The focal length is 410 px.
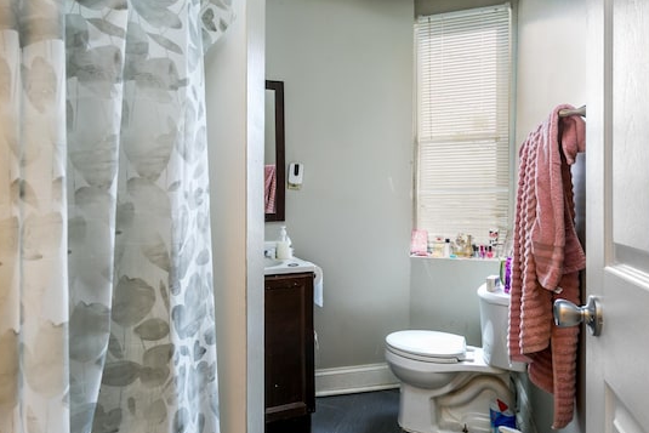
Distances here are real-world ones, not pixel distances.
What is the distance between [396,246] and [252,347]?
74.1 inches

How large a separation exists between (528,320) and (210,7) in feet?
4.31

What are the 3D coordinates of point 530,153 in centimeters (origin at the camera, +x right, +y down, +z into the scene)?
(76, -24, 155)

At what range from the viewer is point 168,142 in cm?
66

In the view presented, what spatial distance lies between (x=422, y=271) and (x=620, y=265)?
2.01 meters

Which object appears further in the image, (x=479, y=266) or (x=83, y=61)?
(x=479, y=266)

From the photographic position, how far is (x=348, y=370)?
267 cm

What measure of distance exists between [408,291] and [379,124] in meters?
1.12

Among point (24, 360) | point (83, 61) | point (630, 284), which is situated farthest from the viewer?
point (630, 284)

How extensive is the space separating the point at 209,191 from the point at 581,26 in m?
1.32

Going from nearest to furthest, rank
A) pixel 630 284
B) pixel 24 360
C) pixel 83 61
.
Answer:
pixel 24 360
pixel 83 61
pixel 630 284

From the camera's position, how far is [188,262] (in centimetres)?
72

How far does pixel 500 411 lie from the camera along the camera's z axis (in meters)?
2.08

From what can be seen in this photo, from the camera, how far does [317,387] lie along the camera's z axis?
2614mm

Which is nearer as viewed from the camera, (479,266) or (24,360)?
(24,360)

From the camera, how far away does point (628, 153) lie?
66 centimetres

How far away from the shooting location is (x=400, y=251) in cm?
274

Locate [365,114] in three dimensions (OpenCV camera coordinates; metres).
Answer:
(0.27, -0.67, 2.68)

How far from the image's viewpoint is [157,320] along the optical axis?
2.15 feet

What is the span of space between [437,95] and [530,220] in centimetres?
152

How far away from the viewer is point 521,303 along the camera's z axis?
4.96ft

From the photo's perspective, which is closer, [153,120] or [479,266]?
[153,120]

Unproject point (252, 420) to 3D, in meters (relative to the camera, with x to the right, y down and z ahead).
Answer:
(-0.17, 0.47, 0.97)
